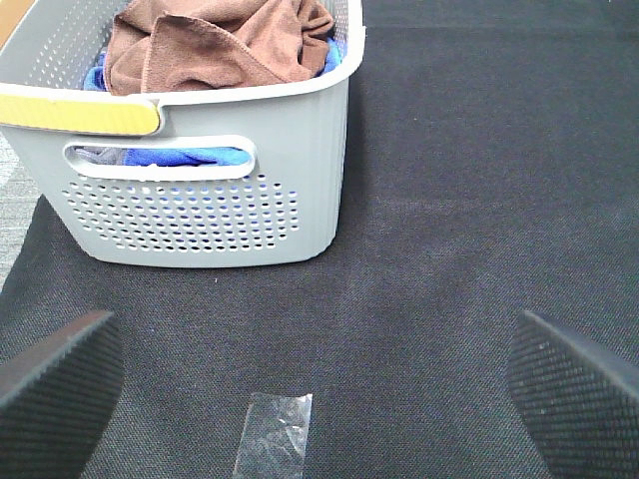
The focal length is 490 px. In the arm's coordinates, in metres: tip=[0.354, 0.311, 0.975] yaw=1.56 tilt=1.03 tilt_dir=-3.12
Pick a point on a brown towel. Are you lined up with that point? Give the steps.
Brown towel: at (215, 43)
Spot straight below the gripper: below the image
Gap right in the image ≈ -0.096 m
Gap up in the image ≈ 0.352 m
Image right, in the arm's axes = (cos(yaw), sin(yaw)) = (cos(1.56), sin(1.56)) = (0.011, 1.000)
Image up, in the arm's axes = (-sin(yaw), cos(yaw)) = (-1.000, 0.011)
Move = gap right × image right + gap up × image up = -0.096 × (0.011, 1.000) + 0.352 × (-1.000, 0.011) = (-0.353, -0.092) m
New position = tip + move = (0.354, 0.311) + (-0.353, -0.092) = (0.001, 0.219) m
Distance to move = √((-0.353)² + (-0.092)²) = 0.365 m
Lined up (within 0.02 m)? 0.365 ≥ 0.02, so no
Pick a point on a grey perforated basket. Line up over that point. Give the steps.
Grey perforated basket: at (201, 209)
Spot straight below the gripper: below the image
Gap right in the image ≈ -0.089 m
Gap up in the image ≈ 0.177 m
Image right, in the arm's axes = (cos(yaw), sin(yaw)) = (cos(1.56), sin(1.56)) = (0.011, 1.000)
Image up, in the arm's axes = (-sin(yaw), cos(yaw)) = (-1.000, 0.011)
Move = gap right × image right + gap up × image up = -0.089 × (0.011, 1.000) + 0.177 × (-1.000, 0.011) = (-0.178, -0.087) m
New position = tip + move = (0.354, 0.311) + (-0.178, -0.087) = (0.176, 0.224) m
Distance to move = √((-0.178)² + (-0.087)²) = 0.198 m
Already lined up (within 0.02 m)? 0.198 ≥ 0.02, so no
